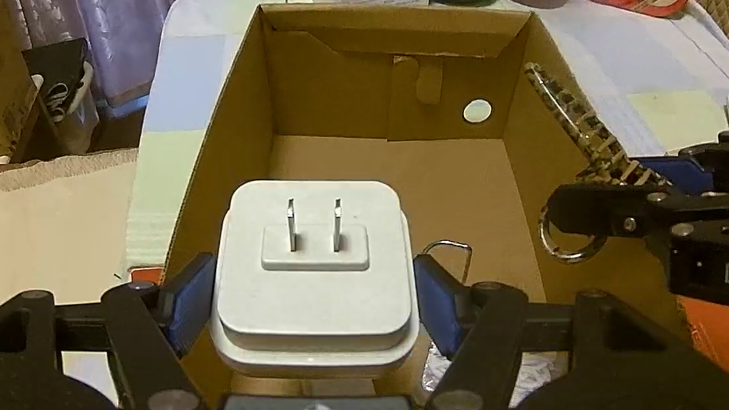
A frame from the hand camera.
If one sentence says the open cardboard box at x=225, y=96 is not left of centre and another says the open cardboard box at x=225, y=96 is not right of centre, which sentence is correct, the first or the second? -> the second
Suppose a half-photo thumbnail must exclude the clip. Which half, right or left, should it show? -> left
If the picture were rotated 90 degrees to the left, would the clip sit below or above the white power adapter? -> above
